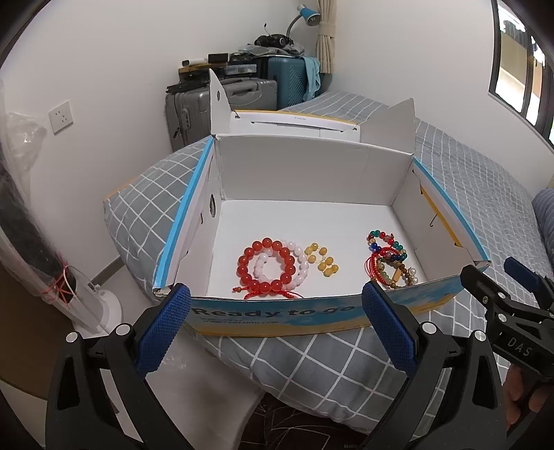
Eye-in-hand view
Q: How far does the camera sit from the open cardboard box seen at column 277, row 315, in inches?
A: 6.1 in
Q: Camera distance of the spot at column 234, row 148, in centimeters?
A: 28.8 cm
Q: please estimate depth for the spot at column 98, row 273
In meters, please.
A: 0.727 m
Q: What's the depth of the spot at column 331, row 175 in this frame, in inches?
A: 13.0 in
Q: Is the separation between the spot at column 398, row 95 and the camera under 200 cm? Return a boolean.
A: True
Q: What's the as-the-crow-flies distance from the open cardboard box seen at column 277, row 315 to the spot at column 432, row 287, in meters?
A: 0.141 m
